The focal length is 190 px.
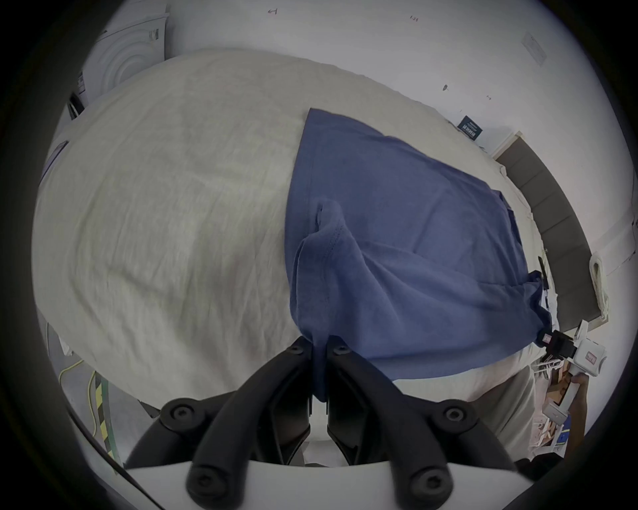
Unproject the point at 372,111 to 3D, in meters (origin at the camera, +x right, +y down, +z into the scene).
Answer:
(0.120, -0.328, 0.334)

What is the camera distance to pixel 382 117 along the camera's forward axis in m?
0.333

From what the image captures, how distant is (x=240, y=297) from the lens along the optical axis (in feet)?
0.413

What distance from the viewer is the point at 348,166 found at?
0.219m

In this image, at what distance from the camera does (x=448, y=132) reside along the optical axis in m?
0.529

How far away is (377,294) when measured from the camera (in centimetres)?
15.6

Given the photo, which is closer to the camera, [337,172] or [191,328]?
[191,328]

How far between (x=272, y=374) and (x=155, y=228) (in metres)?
0.153

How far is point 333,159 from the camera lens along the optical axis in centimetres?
21.7

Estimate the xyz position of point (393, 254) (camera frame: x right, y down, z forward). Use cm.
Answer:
(7.8, -0.2, 18.7)

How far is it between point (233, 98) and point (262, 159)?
186mm

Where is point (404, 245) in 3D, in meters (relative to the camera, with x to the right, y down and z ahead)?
(0.095, -0.011, 0.197)

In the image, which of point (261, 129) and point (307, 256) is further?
point (261, 129)

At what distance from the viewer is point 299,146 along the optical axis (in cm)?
20.8

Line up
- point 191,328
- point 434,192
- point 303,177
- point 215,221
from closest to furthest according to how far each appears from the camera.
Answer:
1. point 191,328
2. point 215,221
3. point 303,177
4. point 434,192

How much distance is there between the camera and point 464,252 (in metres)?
0.220

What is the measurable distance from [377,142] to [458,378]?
369 millimetres

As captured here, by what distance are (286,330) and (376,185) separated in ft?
0.644

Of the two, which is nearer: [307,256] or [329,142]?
[307,256]

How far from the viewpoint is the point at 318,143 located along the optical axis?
0.222m

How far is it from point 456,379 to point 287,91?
552 millimetres

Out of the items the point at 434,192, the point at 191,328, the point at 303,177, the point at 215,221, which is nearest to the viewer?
the point at 191,328

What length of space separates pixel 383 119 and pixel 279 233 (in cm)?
37.1
